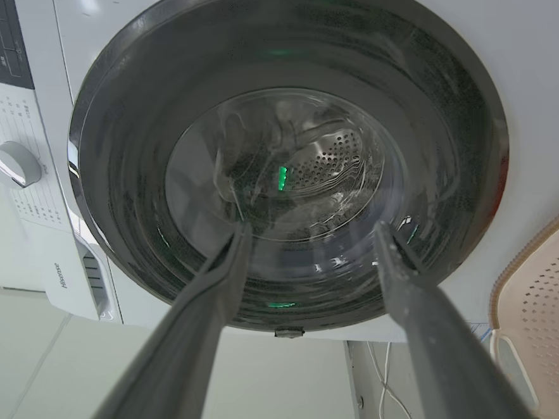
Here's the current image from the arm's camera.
[INFO] distance camera to the point at (200, 235): 44 centimeters.
[INFO] farther item, the point at (338, 263) vs the point at (150, 159): The point at (338, 263).
[INFO] the point at (338, 263) distance from the point at (150, 159): 30 centimeters.
[INFO] larger camera distance the point at (226, 48) or the point at (161, 307): The point at (161, 307).
[INFO] the point at (470, 183) depth value: 33 centimeters.
[INFO] camera range to the point at (314, 128): 35 centimeters.
[INFO] the point at (226, 48) / the point at (314, 128) distance: 13 centimeters.
